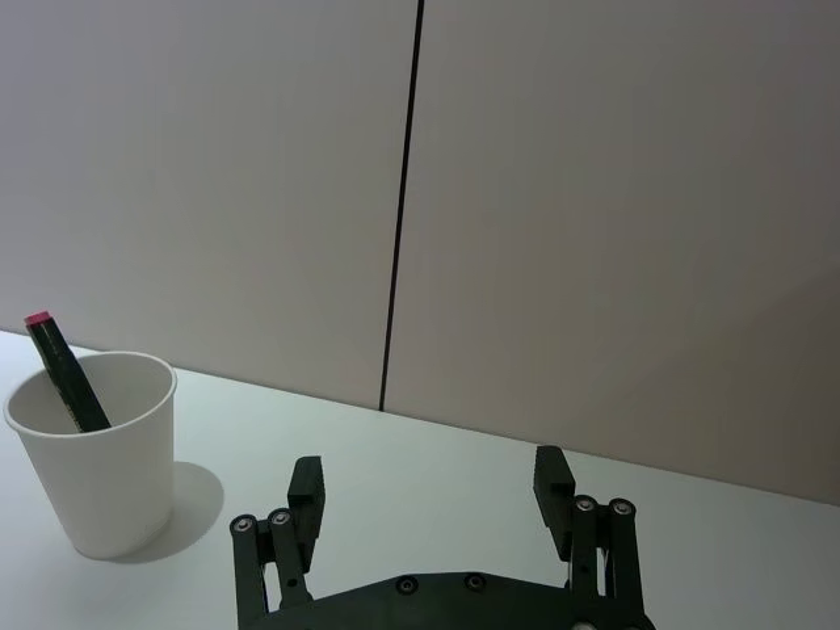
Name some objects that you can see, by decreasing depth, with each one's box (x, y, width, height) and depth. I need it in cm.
black marker: [25, 311, 85, 121]; 31.2 cm
white paper cup: [4, 352, 172, 207]; 30.6 cm

